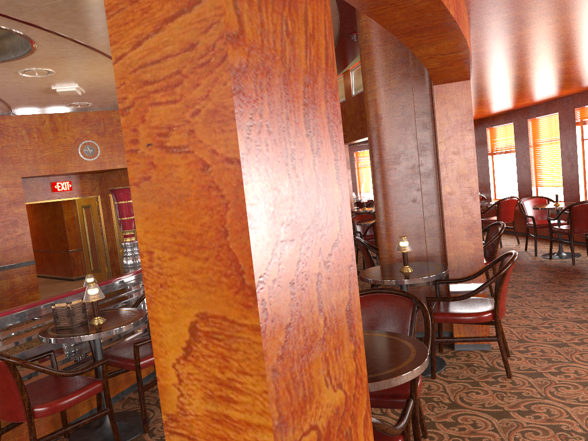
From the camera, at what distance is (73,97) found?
8.37m

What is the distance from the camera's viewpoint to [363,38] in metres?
4.29

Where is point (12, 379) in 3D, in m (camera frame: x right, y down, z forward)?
(-1.41, 0.76, 2.55)

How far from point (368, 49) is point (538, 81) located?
2543 millimetres

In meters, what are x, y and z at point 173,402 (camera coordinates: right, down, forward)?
(-0.22, 0.32, 0.94)

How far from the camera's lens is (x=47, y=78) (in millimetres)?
6980

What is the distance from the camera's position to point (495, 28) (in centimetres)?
313

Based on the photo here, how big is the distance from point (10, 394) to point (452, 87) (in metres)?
3.44

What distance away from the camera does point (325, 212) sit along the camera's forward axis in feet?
3.18

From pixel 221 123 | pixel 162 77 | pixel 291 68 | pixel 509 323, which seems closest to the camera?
pixel 221 123

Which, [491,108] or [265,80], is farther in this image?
[491,108]

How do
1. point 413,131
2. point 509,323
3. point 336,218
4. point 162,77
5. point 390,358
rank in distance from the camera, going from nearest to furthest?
point 162,77, point 336,218, point 390,358, point 413,131, point 509,323

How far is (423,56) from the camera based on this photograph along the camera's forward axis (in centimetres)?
275

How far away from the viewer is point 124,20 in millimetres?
866

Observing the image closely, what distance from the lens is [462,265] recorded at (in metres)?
3.91

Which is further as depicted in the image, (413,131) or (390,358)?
(413,131)

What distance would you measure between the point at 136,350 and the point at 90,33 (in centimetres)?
368

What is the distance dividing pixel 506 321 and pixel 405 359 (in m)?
2.96

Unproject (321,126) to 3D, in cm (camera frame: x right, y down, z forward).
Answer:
(5, -19, 97)

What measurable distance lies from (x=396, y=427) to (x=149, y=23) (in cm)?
146

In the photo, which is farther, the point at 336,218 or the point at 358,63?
the point at 358,63

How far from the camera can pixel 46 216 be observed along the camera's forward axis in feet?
42.4

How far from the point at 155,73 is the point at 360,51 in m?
3.82
